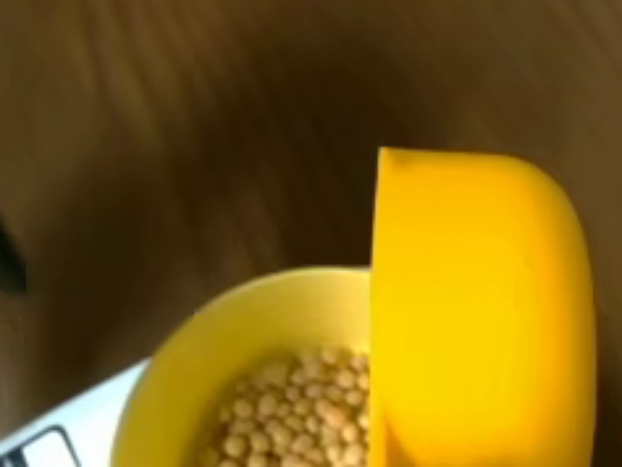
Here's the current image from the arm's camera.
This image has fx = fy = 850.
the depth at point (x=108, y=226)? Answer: approx. 14.1 inches
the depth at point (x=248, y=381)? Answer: approx. 10.7 inches
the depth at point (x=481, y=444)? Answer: approx. 4.3 inches
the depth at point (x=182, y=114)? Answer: approx. 14.8 inches
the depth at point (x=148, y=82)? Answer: approx. 15.1 inches
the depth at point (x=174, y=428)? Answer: approx. 10.1 inches
